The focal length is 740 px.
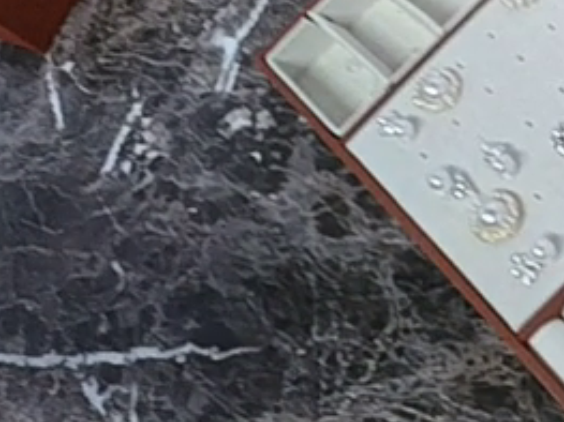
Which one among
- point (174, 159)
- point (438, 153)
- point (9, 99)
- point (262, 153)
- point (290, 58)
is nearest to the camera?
point (438, 153)

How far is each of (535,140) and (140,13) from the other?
242 mm

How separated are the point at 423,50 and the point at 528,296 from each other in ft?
0.31

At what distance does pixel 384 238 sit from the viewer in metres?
0.25

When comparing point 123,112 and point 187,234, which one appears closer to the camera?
point 187,234

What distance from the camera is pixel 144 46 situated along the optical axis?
1.195 feet

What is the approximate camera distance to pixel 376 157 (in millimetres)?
234

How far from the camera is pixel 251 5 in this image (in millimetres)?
329

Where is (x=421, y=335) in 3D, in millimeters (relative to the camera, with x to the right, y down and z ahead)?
(44, 40, 229)

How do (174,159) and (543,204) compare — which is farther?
(174,159)

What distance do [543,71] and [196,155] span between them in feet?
0.51

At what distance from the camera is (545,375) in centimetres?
18.1

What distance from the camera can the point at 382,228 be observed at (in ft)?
0.82

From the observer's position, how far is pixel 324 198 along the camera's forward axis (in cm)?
26.9

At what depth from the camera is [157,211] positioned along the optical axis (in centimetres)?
31.6

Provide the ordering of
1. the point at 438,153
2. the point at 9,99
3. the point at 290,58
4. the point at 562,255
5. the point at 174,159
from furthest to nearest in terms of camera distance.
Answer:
the point at 9,99 → the point at 174,159 → the point at 290,58 → the point at 438,153 → the point at 562,255

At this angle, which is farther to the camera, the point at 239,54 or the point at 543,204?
the point at 239,54

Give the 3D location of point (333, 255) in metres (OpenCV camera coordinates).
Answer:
(0.018, 0.016, 0.258)

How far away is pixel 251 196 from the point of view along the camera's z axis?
288 millimetres

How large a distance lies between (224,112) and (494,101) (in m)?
0.13

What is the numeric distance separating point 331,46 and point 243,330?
0.11 metres

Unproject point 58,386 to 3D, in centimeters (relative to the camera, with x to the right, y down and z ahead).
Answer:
(-10.2, 7.8, 31.7)

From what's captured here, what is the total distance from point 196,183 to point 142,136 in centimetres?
4.8
